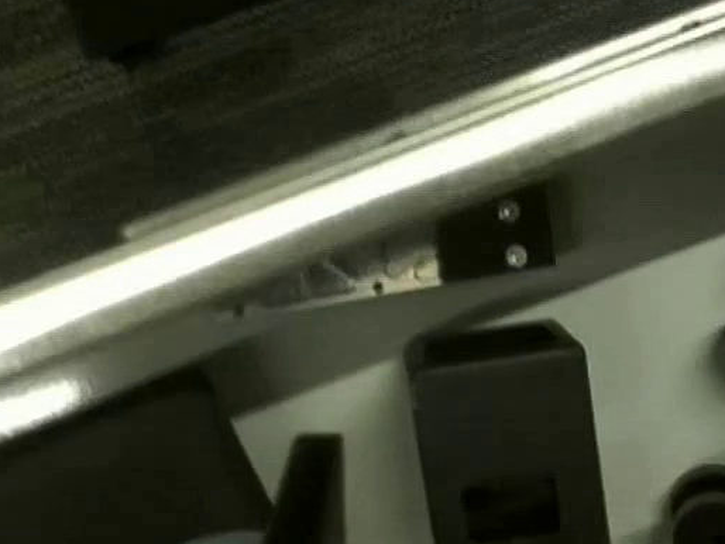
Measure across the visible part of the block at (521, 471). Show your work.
Physical span ≈ 4.5 cm
Opposite edges: (423, 485), (600, 461)
Span in pixels = √((600 − 423)² + (485 − 461)²) = 179 px
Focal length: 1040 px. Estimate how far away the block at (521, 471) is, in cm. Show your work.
Depth = focal length × physical span / span in pixels = 1040 × 4.5 / 179 = 26.1 cm
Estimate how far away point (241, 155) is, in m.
1.10
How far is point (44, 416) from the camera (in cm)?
28.4
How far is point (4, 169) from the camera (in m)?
1.10
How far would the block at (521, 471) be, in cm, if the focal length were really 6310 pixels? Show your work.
Depth = focal length × physical span / span in pixels = 6310 × 4.5 / 179 = 158.6 cm
